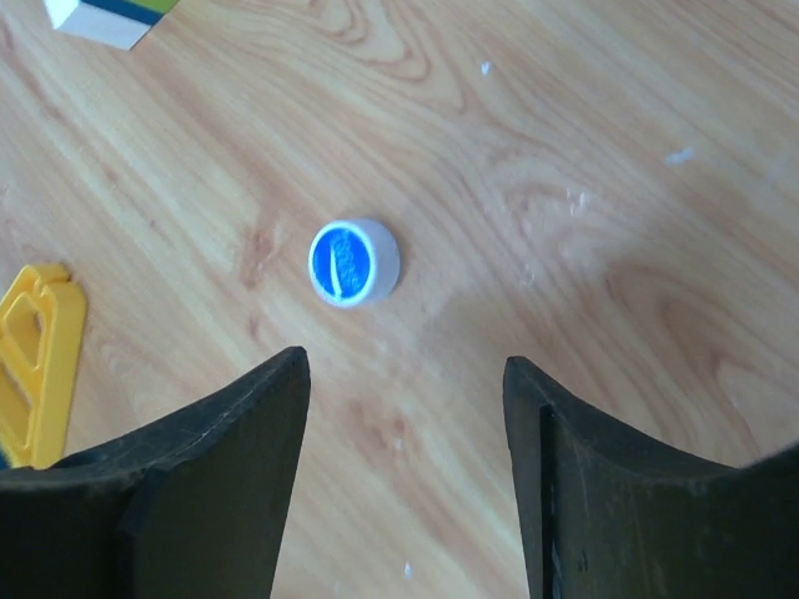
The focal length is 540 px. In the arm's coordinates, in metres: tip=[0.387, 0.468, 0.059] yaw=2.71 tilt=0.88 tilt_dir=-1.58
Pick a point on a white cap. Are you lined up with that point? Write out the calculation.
White cap: pixel (355, 255)
Spot straight below the gripper: (460, 339)
Error right in the image ~ -0.032 m
Error up in the image ~ 0.028 m
Image right, in the arm's axes = (cos(yaw), sin(yaw)) = (cos(2.71), sin(2.71)) = (-0.908, 0.418)
Image up, in the arm's axes = (-sin(yaw), cos(yaw)) = (-0.418, -0.908)
Move = error right * image right + error up * image up = -0.032 * (-0.908, 0.418) + 0.028 * (-0.418, -0.908) = (0.017, -0.039) m
Target = tip + move = (0.387, 0.468) + (0.017, -0.039) = (0.404, 0.429) m
Distance to move = sqrt(0.017**2 + (-0.039)**2) = 0.043 m
Lined up (within 0.02 m)? 0.043 >= 0.02, so no
